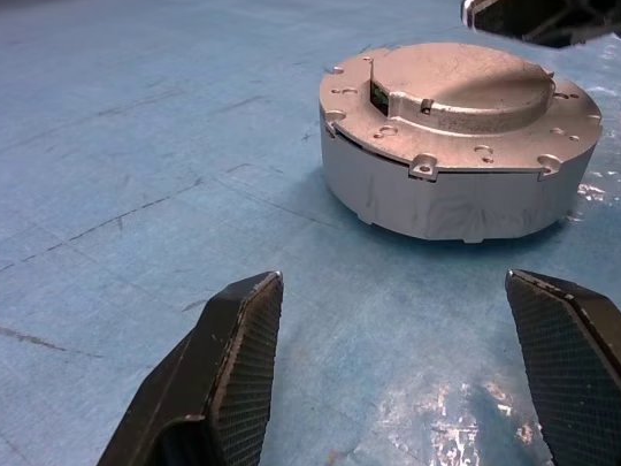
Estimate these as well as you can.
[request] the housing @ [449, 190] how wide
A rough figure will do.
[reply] around 9 cm
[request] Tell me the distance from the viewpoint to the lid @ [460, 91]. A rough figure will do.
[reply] around 14 cm
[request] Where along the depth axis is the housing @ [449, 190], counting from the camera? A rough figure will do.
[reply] around 13 cm
